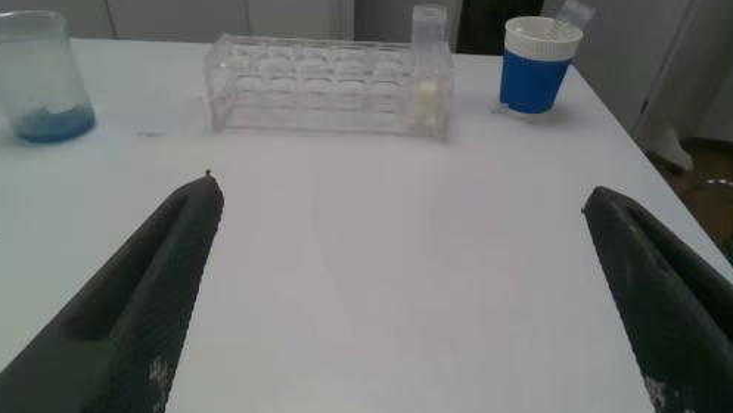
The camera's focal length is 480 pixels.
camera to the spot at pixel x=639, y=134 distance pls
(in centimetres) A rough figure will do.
About 161 centimetres.
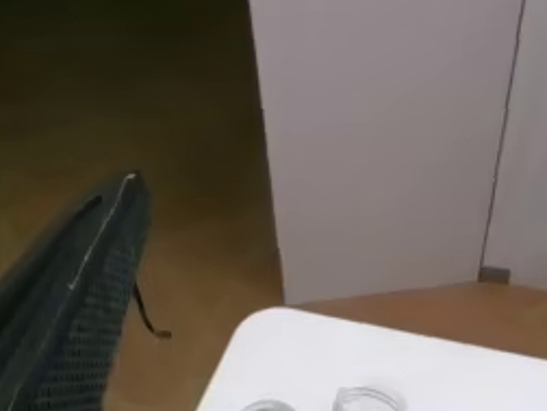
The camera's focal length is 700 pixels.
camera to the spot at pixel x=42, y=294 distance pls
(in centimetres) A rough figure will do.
About 9 centimetres.
